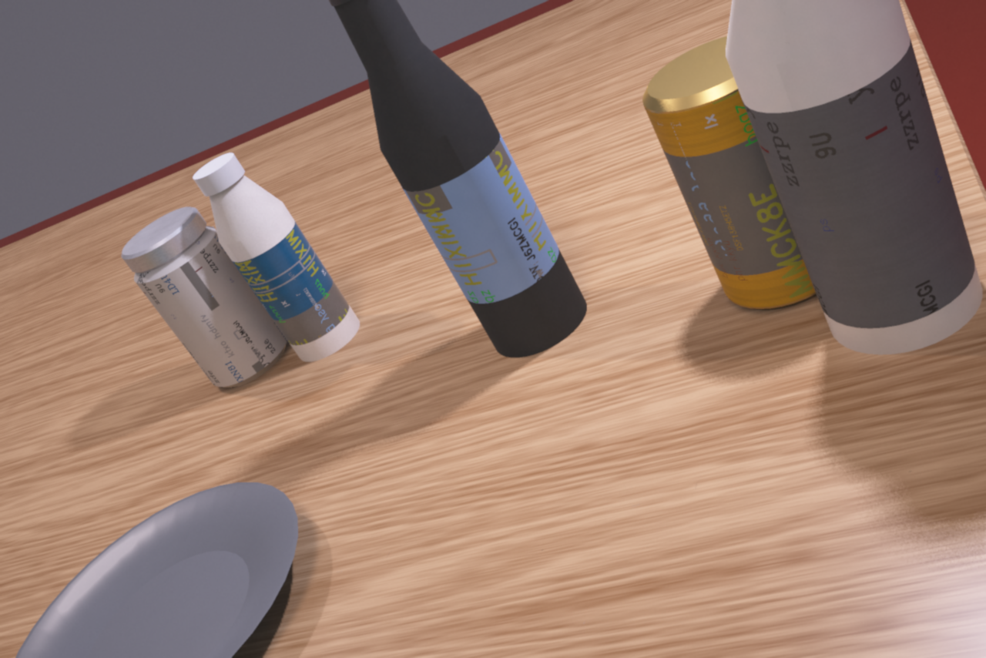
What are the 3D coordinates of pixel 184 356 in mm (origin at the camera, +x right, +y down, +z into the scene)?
(-245, 22, 841)

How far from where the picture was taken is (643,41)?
0.939 meters

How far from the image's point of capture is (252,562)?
54.9cm

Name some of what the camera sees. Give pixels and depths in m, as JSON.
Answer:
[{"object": "jar", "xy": [204, 298], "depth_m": 0.706}]

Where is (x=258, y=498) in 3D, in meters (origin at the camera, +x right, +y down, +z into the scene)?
(-0.128, 0.092, 0.577)

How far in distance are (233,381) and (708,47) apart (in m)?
0.405

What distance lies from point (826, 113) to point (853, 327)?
107mm

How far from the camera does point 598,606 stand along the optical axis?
42.1 cm

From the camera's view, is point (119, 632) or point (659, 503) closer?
point (659, 503)

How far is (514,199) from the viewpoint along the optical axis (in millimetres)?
561

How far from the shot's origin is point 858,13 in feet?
1.266

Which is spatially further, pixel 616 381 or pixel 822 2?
pixel 616 381

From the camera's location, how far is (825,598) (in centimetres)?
37.4

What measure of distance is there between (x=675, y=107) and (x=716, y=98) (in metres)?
0.019

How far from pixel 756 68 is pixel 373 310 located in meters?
0.398

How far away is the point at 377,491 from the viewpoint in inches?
22.00

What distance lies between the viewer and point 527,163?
2.734 ft

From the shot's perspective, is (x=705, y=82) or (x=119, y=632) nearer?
(x=705, y=82)
